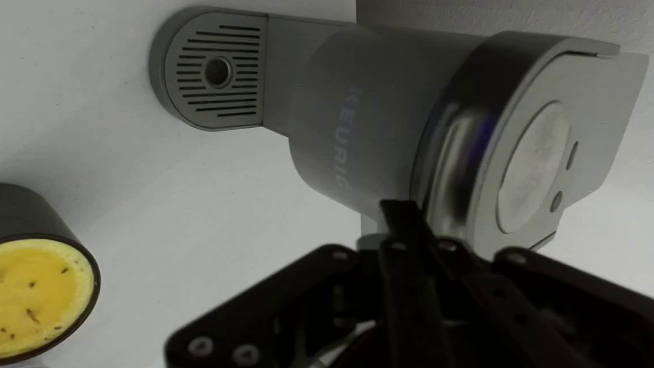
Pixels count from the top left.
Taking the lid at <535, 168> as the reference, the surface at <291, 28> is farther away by 170 mm.
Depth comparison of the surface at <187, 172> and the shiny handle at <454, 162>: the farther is the surface at <187, 172>.
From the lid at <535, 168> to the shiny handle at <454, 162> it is 53 mm.
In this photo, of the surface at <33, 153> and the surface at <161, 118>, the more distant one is the surface at <161, 118>.
